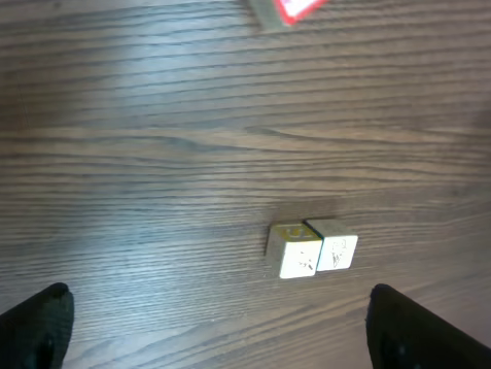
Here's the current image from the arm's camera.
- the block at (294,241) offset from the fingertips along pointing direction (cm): 12.7
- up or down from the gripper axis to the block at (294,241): down
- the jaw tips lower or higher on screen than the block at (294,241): lower
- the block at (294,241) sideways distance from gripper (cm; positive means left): -5.8
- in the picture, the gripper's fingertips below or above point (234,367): above
